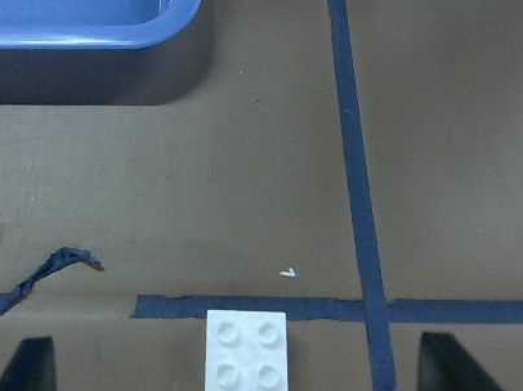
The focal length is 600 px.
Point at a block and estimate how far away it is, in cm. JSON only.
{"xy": [245, 367], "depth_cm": 23.0}
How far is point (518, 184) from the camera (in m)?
0.284
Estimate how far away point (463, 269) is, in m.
0.266
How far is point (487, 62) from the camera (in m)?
0.316
